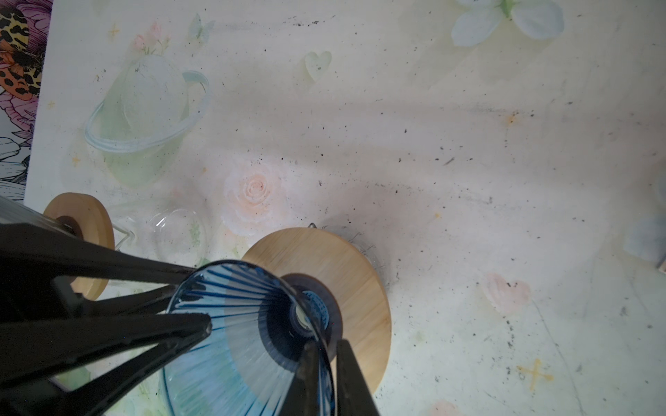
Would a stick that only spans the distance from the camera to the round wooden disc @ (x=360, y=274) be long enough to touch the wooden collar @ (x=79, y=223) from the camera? no
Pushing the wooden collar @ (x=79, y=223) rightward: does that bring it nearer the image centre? yes
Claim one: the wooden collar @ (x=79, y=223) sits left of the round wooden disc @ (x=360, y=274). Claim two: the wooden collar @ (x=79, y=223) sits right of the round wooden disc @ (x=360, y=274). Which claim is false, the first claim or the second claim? the second claim
